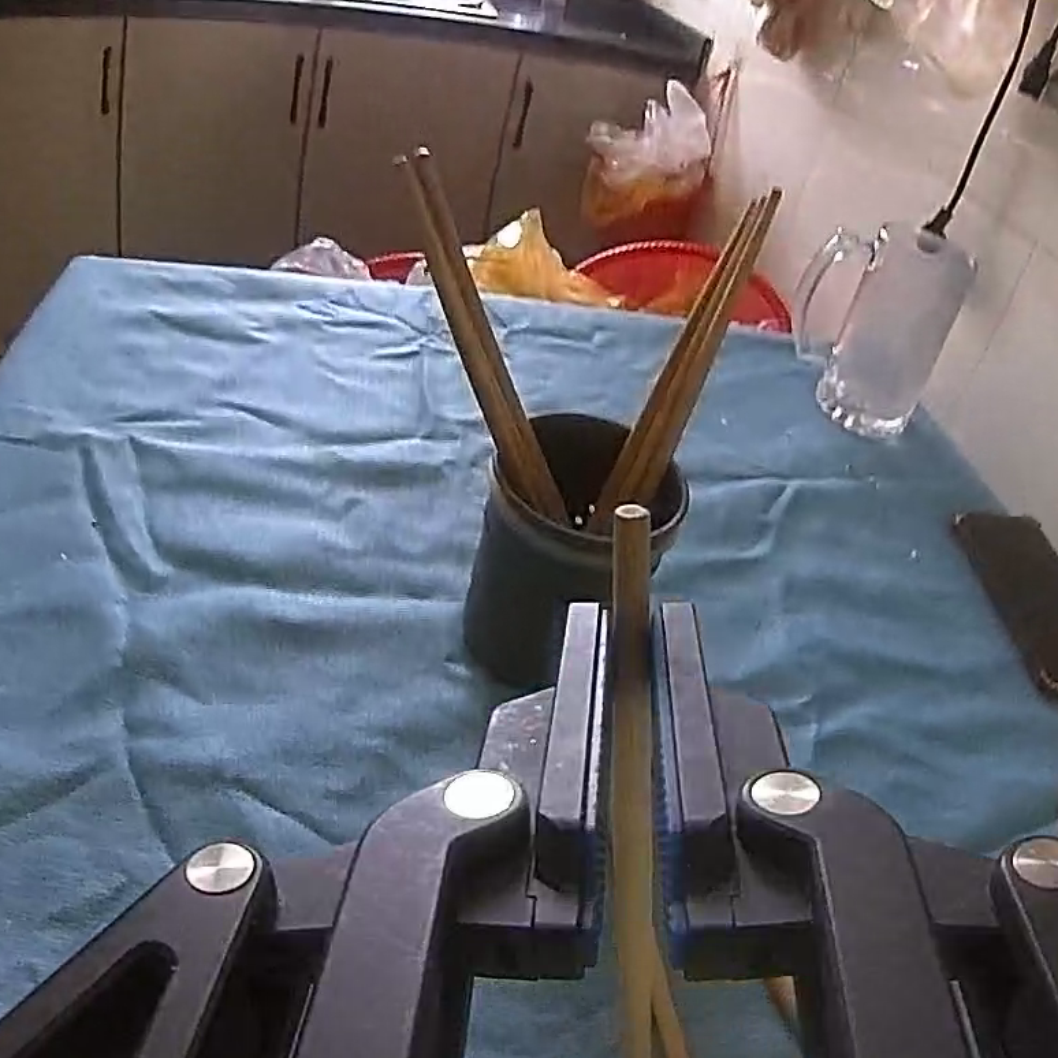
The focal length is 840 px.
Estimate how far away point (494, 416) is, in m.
0.32
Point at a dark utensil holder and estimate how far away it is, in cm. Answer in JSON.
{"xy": [536, 570], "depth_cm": 32.2}
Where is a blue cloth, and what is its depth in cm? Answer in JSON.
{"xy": [163, 613], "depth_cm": 33.0}
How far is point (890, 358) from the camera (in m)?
0.62
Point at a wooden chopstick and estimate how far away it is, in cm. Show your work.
Position in the image: (725, 261)
Edges: (621, 503), (763, 199)
Size in pixels = √((763 - 621)² + (503 - 199)²) = 336 px
Real size ≈ 14.5 cm
Distance from the camera = focal length · real size / size in pixels = 840 · 14.5 / 336 = 36.2 cm
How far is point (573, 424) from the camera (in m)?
0.37
